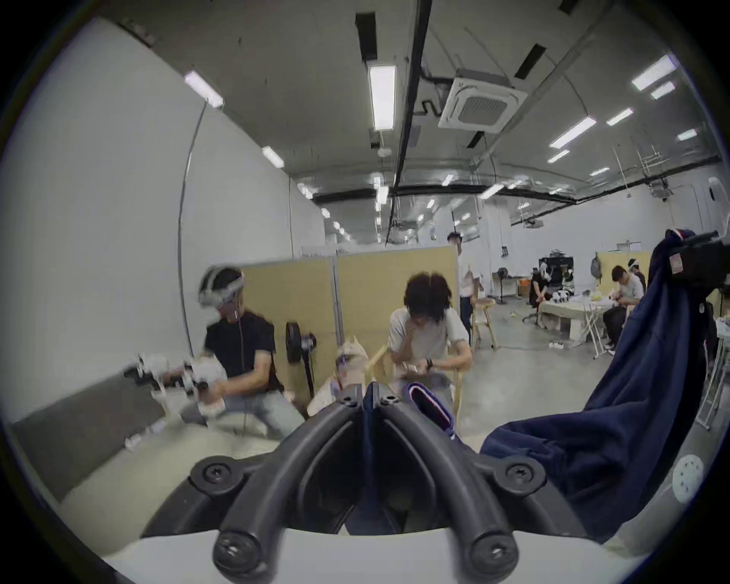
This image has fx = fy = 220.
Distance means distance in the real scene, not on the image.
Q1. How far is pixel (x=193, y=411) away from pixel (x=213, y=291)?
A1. 0.8 m

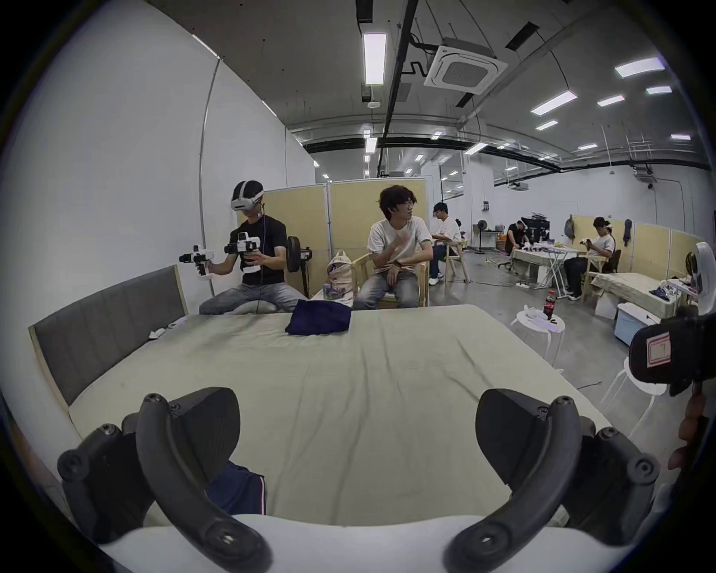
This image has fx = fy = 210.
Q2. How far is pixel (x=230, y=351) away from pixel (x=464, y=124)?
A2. 8.0 m

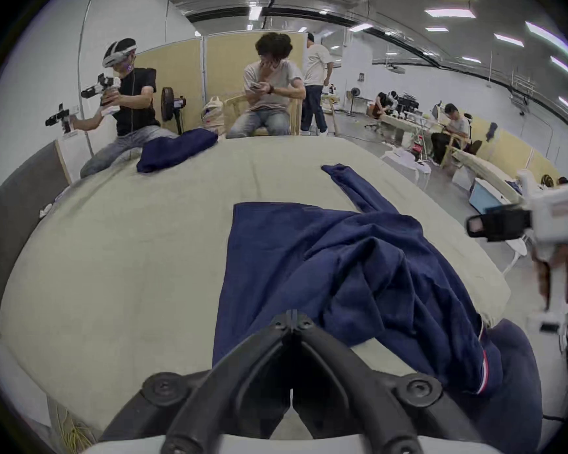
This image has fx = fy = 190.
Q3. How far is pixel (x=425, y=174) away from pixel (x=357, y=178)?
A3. 0.7 m

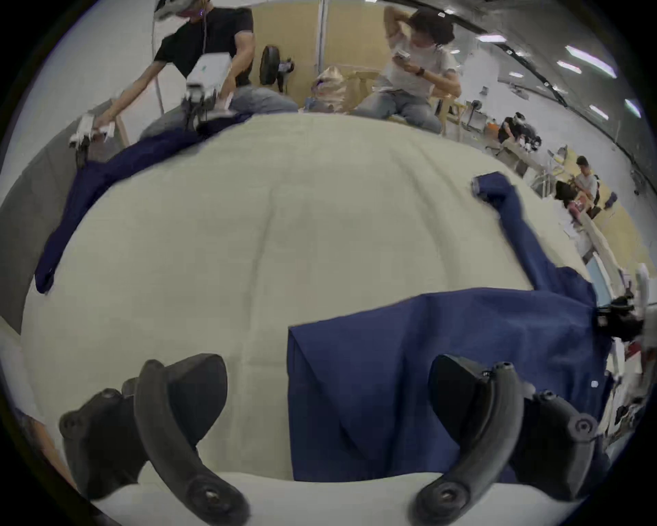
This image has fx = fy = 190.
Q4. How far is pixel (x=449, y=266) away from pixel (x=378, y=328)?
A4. 0.1 m

